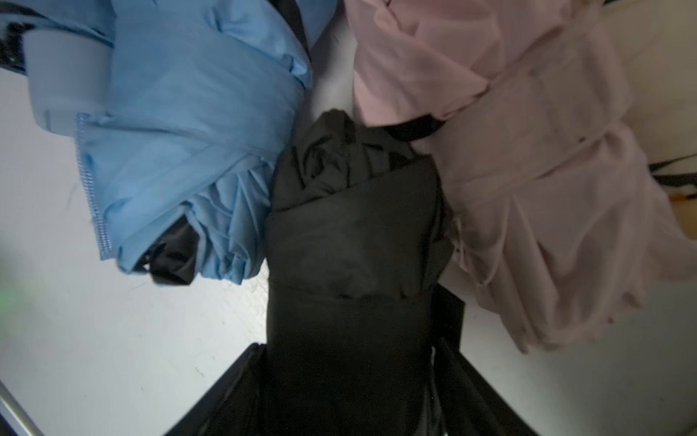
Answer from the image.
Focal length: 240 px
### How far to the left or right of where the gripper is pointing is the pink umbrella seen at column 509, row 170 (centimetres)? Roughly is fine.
right: 5

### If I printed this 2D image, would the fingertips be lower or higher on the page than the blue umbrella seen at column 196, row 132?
Lower.

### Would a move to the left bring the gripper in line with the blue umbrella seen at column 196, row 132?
Yes.

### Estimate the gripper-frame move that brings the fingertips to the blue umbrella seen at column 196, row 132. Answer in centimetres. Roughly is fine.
left: 5; up: 8; forward: 1

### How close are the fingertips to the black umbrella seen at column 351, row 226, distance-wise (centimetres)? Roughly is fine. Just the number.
5

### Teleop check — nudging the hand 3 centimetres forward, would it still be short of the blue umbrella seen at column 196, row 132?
No.

